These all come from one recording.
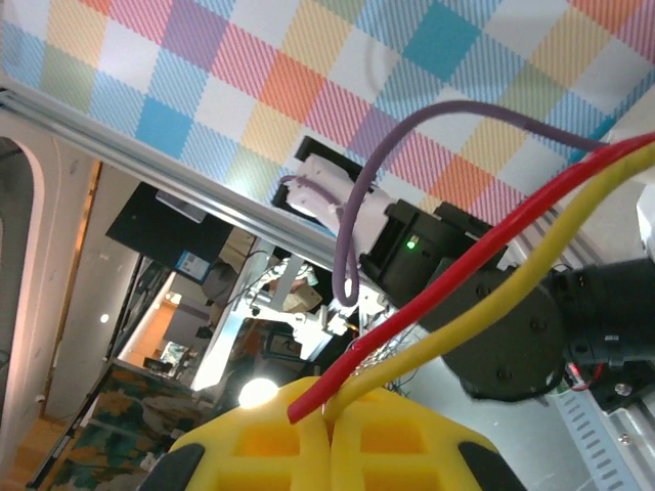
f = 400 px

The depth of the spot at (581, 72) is 626 mm.
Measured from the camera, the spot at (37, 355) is 4581 mm away.
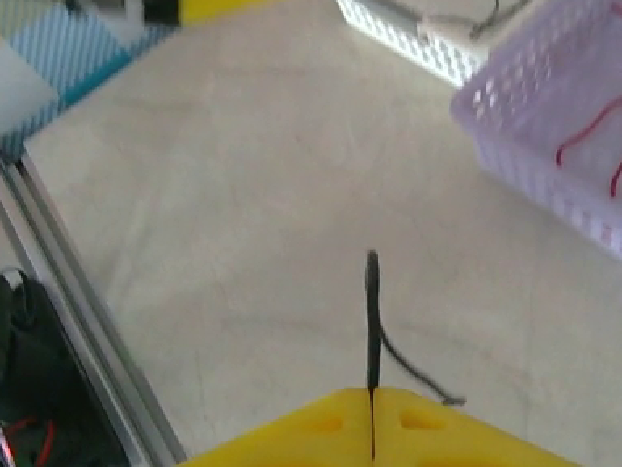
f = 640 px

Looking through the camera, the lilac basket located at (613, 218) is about 358 mm away.
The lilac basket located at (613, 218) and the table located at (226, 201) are 319 mm apart.
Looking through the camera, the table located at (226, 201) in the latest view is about 557 mm away.
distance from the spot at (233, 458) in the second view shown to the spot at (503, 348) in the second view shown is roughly 376 mm
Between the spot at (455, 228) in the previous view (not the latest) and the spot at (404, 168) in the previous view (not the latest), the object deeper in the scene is the spot at (404, 168) in the previous view (not the latest).
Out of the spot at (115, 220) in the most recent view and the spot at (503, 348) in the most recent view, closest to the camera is the spot at (503, 348) in the most recent view.
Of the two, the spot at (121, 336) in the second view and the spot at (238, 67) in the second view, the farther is the spot at (238, 67) in the second view.
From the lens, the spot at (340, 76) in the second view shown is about 581 mm away.
